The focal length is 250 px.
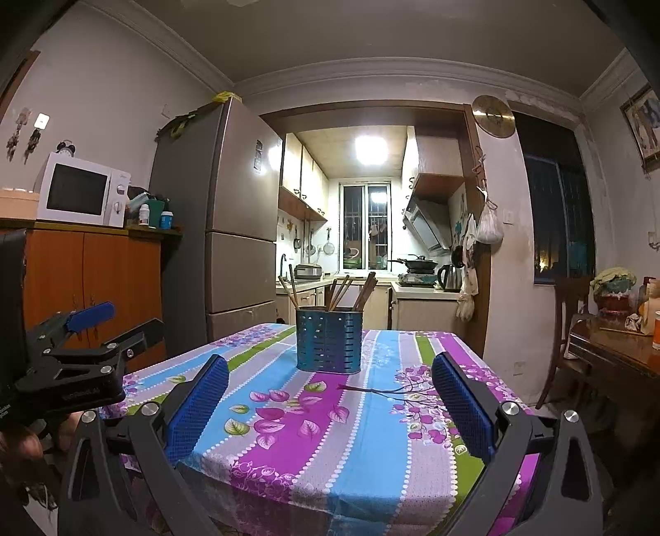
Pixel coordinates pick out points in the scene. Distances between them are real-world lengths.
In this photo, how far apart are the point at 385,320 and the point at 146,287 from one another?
8.879 feet

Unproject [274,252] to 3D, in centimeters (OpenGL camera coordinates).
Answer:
(-31.7, 16.8, -146.6)

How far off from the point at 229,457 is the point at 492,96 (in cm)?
219.2

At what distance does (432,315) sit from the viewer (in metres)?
1.656

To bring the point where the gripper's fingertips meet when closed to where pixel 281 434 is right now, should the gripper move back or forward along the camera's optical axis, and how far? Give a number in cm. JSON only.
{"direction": "forward", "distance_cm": 16.6}

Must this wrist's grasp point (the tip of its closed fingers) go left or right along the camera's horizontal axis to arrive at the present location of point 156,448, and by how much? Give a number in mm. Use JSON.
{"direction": "left", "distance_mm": 52}

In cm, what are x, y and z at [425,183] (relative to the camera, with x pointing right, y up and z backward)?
(77.2, 78.0, -182.6)

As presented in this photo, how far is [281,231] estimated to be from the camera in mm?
3008

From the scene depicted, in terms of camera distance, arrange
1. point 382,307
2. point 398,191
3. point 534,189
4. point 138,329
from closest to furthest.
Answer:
point 138,329, point 534,189, point 382,307, point 398,191

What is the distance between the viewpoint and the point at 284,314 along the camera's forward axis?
6.278ft

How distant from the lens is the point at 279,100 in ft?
5.101

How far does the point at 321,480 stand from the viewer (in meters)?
0.208

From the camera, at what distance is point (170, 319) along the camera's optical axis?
3.485 ft

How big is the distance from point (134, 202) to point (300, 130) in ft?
4.782

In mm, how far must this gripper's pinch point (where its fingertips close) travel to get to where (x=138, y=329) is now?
128

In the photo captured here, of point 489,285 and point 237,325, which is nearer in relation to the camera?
point 237,325

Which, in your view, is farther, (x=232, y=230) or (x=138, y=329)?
(x=232, y=230)

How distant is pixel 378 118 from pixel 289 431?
1909 millimetres

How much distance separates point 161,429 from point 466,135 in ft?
6.379

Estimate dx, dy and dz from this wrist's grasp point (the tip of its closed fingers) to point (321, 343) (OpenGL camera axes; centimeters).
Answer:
(-1.6, -9.7, -40.0)

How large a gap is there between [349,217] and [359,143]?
1.378 m

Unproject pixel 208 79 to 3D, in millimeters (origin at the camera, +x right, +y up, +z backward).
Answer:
(-929, 1560, -1333)

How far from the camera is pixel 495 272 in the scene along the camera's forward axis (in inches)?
51.12

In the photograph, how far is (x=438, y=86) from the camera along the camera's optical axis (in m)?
1.297

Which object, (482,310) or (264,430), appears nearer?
(264,430)

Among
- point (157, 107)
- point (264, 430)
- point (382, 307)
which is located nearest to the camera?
point (264, 430)

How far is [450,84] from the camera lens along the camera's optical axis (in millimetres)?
1272
